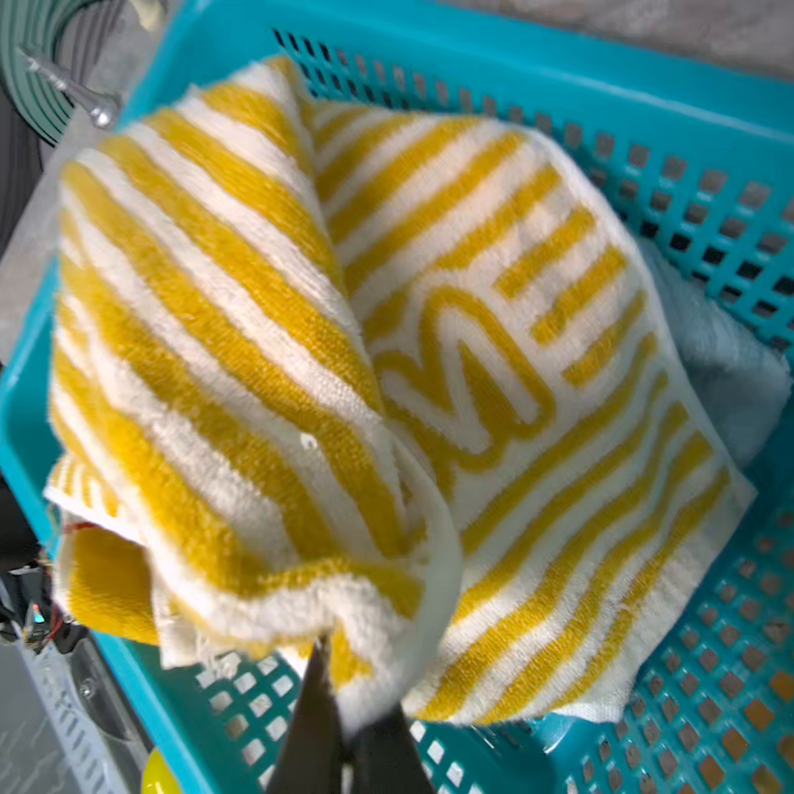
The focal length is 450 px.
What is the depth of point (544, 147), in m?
0.14
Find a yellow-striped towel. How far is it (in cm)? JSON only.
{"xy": [366, 368], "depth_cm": 10.1}
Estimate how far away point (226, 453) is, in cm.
8.9
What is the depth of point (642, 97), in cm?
12.8
